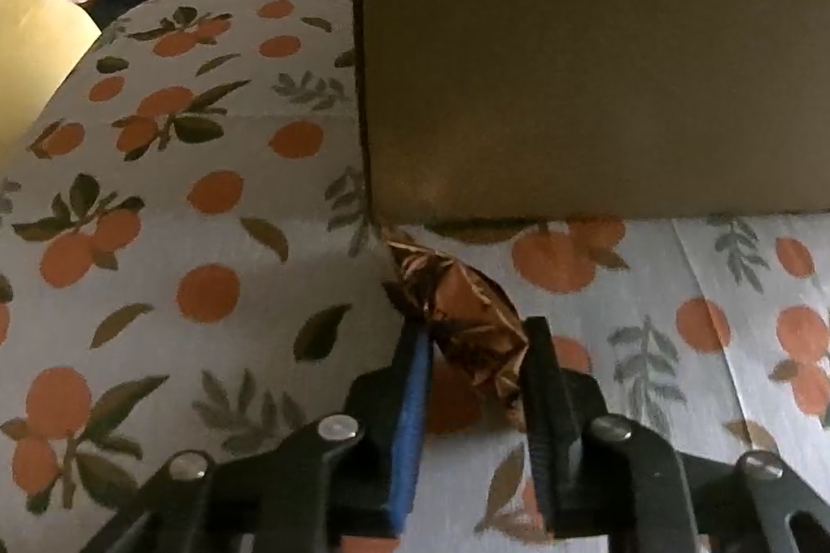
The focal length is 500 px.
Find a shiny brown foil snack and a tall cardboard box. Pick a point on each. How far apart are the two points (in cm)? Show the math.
Shiny brown foil snack: at (464, 303), depth ≈ 11.2 cm
Tall cardboard box: at (647, 55), depth ≈ 11.3 cm
Difference in the image plane ≈ 7.3 cm
Depth difference = 11.3 − 11.2 = 0.1 cm
Straight-line distance = √(difference in the image plane² + depth difference²) = √(7.3² + 0.1²) = 7.3 cm
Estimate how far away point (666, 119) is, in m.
0.13
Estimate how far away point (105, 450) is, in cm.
8.9
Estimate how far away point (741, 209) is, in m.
0.17
